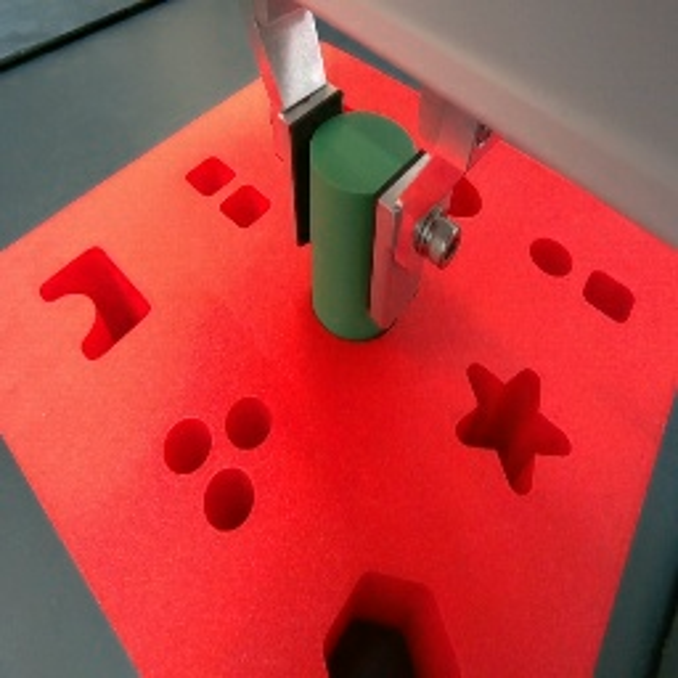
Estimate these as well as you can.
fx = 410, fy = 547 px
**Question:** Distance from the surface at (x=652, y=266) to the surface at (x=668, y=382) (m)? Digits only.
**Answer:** 0.048

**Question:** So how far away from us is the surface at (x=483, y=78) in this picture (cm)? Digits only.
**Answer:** 6.6

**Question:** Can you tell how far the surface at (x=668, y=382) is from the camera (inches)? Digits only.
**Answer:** 5.9

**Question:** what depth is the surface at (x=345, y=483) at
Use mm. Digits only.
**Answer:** 128

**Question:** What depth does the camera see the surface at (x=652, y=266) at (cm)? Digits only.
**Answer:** 17.7

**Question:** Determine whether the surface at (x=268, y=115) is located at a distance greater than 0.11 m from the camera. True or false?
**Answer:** true

